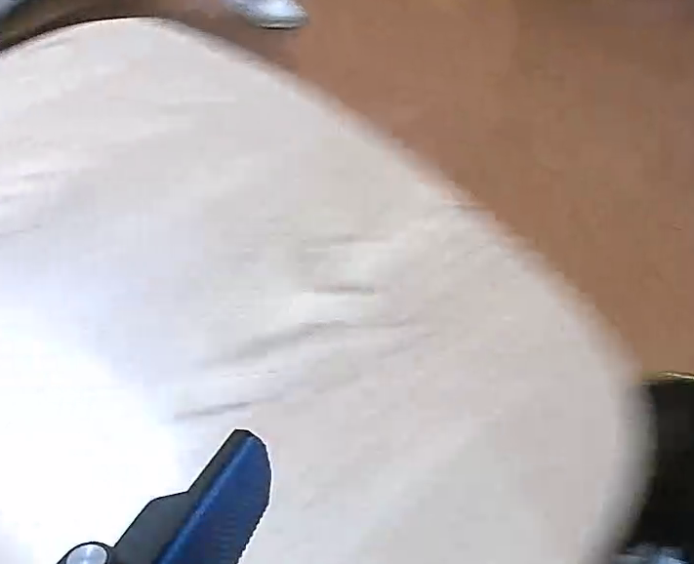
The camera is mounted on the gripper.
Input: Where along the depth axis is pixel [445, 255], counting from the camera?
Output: 26.8 cm.
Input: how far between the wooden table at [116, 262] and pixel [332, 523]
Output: 15.2 cm.
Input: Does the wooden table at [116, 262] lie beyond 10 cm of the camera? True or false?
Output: True.
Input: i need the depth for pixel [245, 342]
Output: 23.6 cm.
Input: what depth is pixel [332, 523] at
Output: 18.8 cm.
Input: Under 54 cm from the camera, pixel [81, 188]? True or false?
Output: True.
